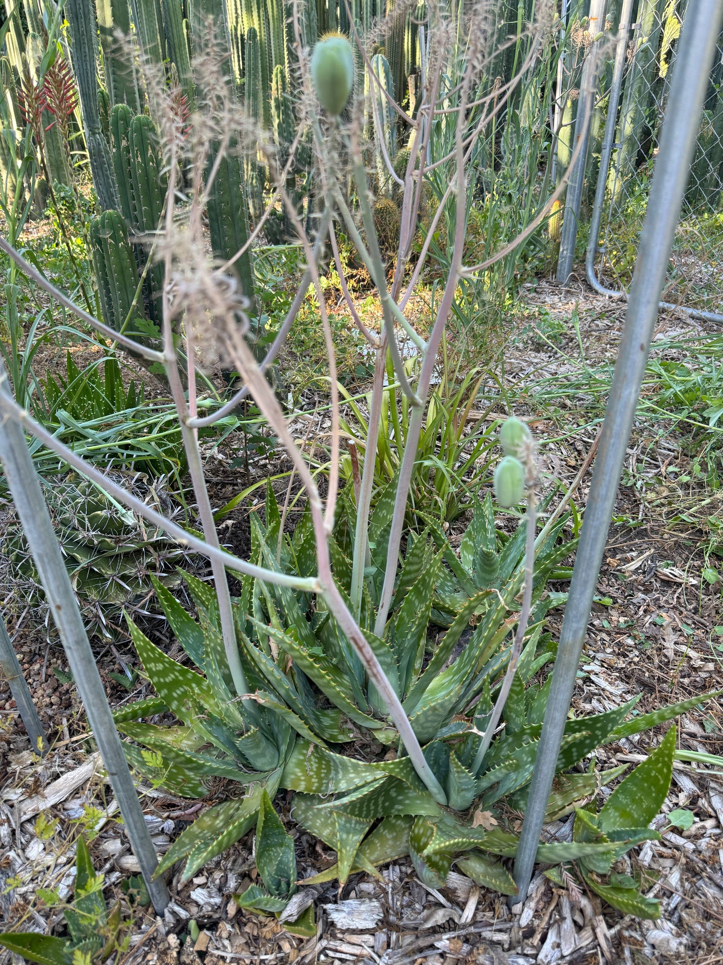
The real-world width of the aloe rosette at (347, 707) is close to 0.600m.
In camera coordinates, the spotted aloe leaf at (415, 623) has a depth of 0.913m.
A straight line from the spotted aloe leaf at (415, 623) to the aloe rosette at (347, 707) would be 0.128m long.
